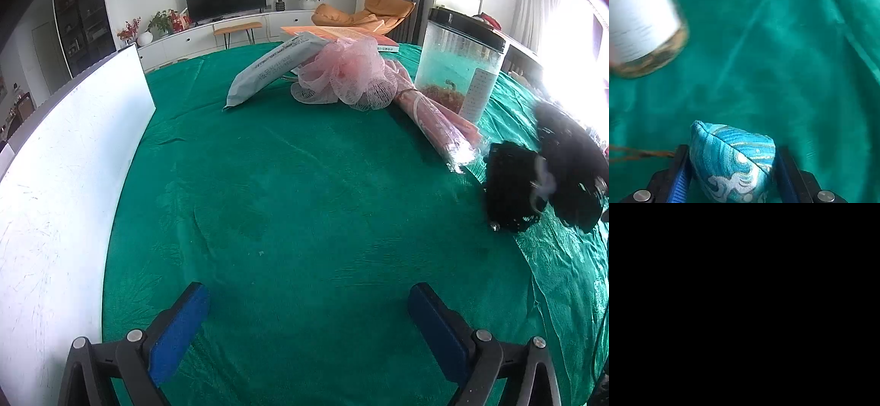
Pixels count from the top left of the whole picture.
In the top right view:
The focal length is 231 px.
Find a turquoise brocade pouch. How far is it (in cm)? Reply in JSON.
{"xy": [735, 174], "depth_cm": 9.1}
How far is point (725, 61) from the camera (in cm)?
17.9
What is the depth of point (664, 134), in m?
0.15
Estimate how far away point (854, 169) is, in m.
0.11
